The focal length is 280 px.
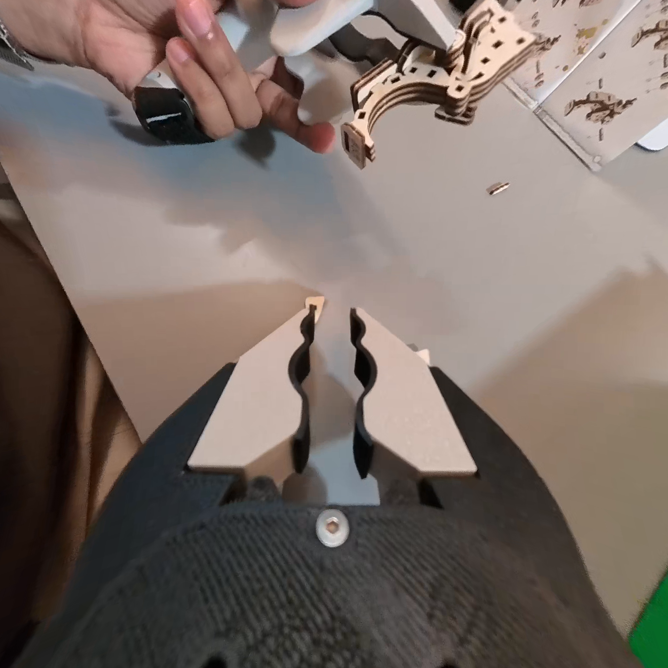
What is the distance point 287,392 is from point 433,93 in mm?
148

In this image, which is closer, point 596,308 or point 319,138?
point 319,138

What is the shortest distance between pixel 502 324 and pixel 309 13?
196 mm

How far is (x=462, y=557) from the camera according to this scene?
46 millimetres

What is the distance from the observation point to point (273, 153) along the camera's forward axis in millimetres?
202

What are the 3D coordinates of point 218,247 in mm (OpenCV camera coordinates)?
(-70, -53, 170)

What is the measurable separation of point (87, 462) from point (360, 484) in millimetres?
132

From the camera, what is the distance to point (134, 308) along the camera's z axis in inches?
5.85

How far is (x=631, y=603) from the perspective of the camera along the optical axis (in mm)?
146

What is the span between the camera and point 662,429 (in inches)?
7.37

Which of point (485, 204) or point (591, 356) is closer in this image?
point (591, 356)

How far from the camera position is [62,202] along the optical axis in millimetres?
160

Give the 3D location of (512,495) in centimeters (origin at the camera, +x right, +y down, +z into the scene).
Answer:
(3.7, 3.4, 5.8)

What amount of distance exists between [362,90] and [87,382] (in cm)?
19.7

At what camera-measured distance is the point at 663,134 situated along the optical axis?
1.033 ft

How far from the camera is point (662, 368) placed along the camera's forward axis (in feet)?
0.671
